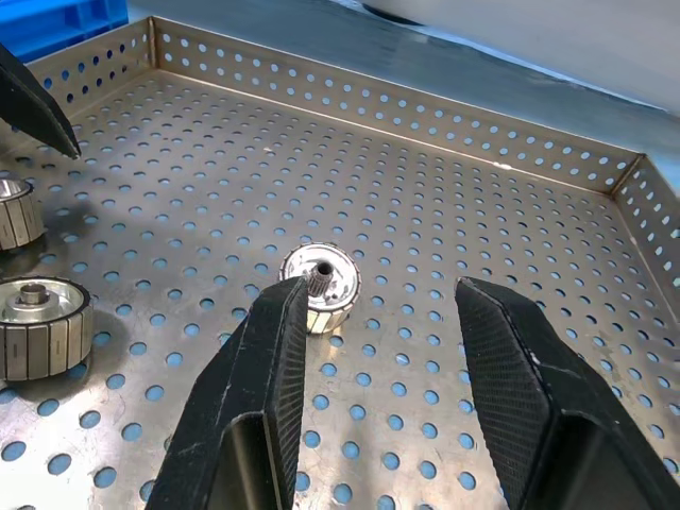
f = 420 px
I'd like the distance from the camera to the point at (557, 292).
Looking through the camera, the point at (557, 292) is about 24.5 cm away.
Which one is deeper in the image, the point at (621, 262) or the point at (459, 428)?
Checking the point at (459, 428) against the point at (621, 262), the farther from the camera turns out to be the point at (621, 262).
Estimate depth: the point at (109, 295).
The range from the camera to the point at (109, 295) is 18.1 cm.
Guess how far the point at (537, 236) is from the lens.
The picture puts the point at (537, 236) at a depth of 27.8 cm.
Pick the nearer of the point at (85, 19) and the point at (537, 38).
When the point at (85, 19) and the point at (537, 38) are compared by distance to the camera, the closer is the point at (85, 19).
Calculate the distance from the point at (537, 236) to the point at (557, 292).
Measured in 3D, the distance from the point at (537, 236) to the point at (557, 292) is 4.8 cm.
